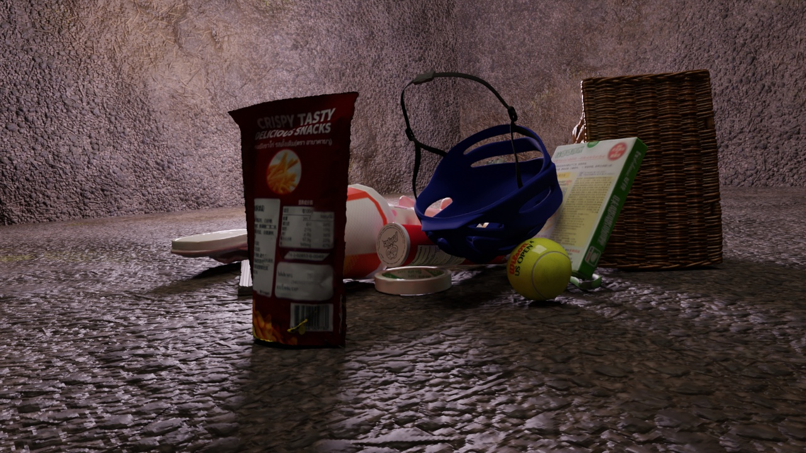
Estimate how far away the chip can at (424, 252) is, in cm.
74.0
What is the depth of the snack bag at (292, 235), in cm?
49.5
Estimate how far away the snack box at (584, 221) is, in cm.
68.5
